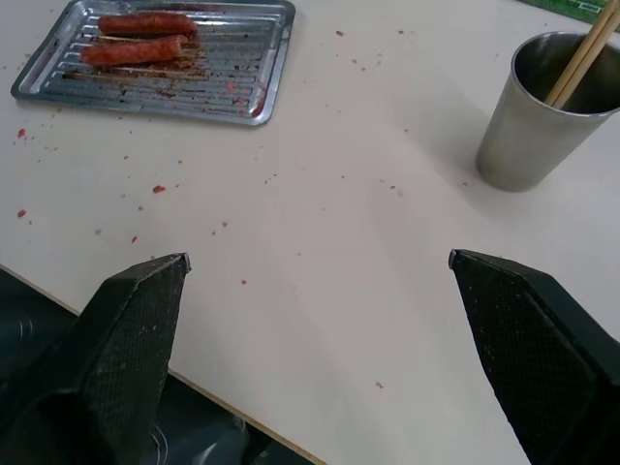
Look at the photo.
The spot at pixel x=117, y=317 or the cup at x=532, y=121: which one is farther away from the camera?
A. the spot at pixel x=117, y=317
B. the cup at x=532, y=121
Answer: B.
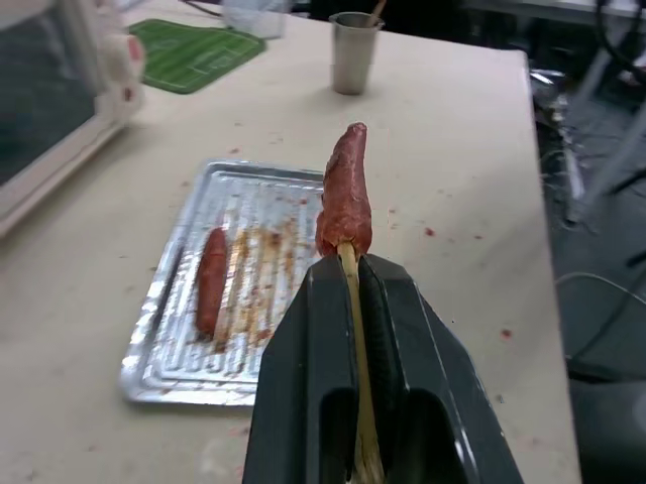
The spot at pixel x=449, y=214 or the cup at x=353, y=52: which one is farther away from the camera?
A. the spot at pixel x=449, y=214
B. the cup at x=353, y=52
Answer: B.
